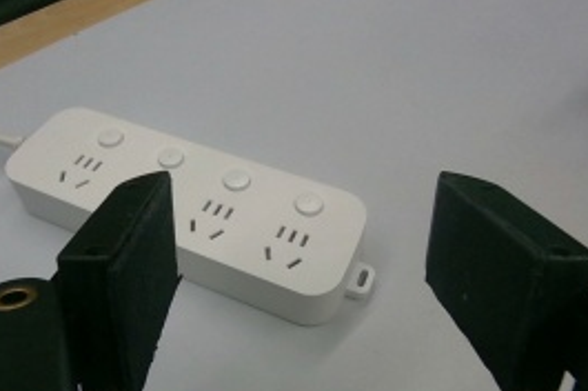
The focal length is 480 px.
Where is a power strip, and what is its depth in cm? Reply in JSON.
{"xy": [269, 225], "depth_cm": 24.7}
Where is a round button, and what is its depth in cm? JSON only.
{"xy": [309, 203], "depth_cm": 25.3}
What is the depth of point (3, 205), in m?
0.300
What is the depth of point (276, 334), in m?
0.244
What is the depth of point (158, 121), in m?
0.344
